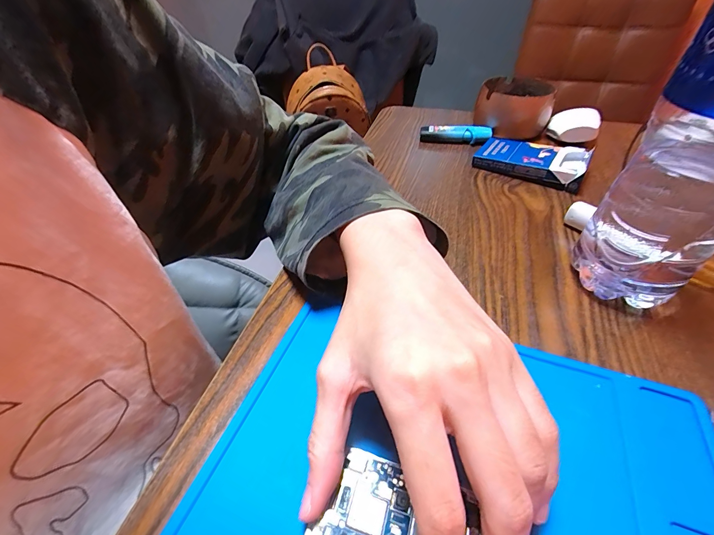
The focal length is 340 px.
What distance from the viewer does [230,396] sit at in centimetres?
19.2

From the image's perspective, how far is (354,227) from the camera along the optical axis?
0.623 feet

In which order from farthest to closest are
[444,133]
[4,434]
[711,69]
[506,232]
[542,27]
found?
1. [542,27]
2. [444,133]
3. [506,232]
4. [4,434]
5. [711,69]

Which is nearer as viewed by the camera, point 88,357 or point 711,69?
point 711,69

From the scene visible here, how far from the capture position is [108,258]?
0.200m

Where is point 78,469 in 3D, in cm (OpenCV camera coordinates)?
(-18.8, 13.6, 23.0)

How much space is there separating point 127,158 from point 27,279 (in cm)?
8.6

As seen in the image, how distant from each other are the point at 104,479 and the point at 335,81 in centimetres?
76.0

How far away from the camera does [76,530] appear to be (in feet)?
0.762

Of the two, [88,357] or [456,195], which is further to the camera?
[456,195]

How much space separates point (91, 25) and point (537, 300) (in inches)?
11.97

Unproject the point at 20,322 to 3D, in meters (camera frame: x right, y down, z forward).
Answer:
(-0.182, 0.030, 0.185)

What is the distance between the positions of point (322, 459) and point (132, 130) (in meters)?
0.213

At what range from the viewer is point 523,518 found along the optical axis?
0.106 metres

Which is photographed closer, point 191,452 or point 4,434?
point 191,452

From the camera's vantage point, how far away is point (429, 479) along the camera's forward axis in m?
0.107

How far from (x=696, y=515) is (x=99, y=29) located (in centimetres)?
36.1

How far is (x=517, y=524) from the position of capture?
0.105 m

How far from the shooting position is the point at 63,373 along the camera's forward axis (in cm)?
21.0

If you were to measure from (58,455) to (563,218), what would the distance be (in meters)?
0.411

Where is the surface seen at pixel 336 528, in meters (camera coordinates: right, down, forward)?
(-0.009, 0.106, 0.139)

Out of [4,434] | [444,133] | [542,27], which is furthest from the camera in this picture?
[542,27]

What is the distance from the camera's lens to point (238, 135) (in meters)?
0.248
